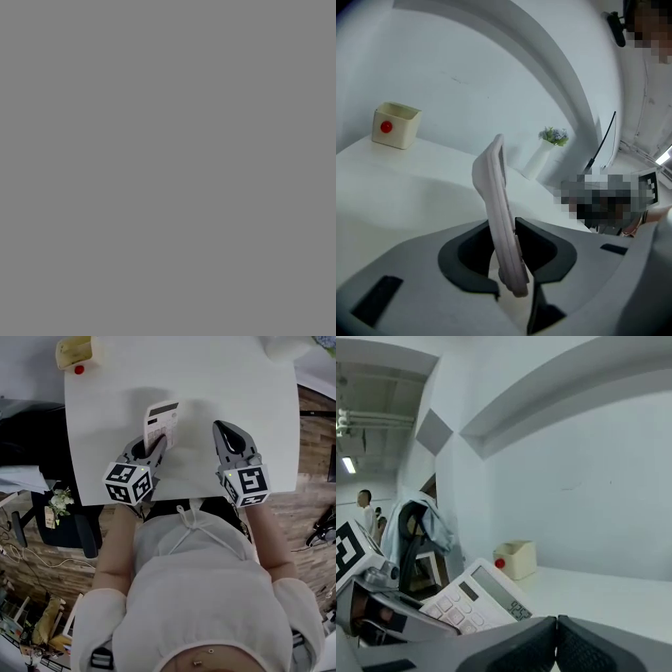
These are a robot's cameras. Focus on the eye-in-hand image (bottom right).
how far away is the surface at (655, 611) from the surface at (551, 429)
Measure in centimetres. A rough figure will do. 72
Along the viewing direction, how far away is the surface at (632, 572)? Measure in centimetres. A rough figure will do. 37
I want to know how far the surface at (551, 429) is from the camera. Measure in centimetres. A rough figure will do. 66
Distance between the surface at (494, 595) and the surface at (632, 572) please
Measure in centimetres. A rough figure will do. 47
